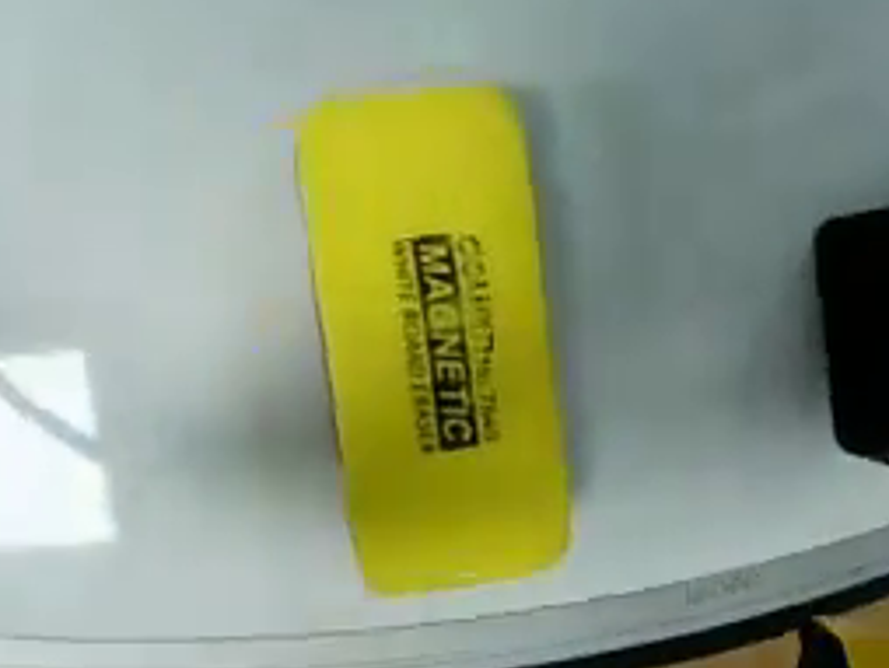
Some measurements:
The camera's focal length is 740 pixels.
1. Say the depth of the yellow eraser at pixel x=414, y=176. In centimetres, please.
15.4 centimetres.
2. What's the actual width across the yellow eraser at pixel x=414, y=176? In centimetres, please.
4.8 centimetres.
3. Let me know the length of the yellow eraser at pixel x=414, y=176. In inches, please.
4.3 inches.
